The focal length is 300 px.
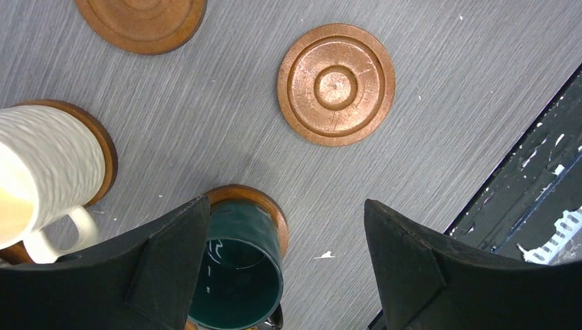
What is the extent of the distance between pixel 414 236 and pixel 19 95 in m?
0.349

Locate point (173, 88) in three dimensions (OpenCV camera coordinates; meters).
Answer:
(-0.109, -0.073, 0.275)

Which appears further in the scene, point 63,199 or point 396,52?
point 396,52

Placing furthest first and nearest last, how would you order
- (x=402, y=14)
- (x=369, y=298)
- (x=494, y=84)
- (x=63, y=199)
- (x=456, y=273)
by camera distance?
(x=369, y=298) → (x=494, y=84) → (x=402, y=14) → (x=63, y=199) → (x=456, y=273)

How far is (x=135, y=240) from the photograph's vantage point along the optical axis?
87mm

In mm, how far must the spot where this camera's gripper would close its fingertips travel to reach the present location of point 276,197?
162

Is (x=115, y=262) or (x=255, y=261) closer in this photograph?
(x=115, y=262)

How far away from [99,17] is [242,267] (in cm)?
26.4

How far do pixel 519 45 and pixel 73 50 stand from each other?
413 millimetres

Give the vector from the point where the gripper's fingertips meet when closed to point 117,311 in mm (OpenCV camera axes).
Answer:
(-39, 16, -80)

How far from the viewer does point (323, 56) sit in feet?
0.872

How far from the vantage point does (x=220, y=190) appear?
29.5 centimetres

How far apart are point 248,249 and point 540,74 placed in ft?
1.114

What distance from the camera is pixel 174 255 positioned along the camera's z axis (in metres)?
0.103

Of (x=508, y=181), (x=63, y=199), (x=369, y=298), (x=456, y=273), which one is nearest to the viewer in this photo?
(x=456, y=273)

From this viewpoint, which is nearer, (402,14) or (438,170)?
(402,14)

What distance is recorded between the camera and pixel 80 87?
0.887ft

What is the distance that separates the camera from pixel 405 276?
0.309 feet

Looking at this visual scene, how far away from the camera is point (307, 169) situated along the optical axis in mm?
303

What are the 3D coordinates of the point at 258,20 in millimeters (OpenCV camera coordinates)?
(-29, -130, 263)

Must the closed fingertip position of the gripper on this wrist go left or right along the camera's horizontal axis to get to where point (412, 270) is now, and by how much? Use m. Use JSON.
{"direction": "right", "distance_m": 0.039}

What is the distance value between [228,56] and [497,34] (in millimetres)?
252

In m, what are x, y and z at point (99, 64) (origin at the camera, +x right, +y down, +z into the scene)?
(-0.173, -0.092, 0.266)

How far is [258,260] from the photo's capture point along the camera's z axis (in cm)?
30.8

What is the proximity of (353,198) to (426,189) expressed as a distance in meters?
0.080

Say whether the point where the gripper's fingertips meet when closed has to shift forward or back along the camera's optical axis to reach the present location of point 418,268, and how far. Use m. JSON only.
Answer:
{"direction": "back", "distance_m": 0.064}

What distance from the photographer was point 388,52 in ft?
0.904
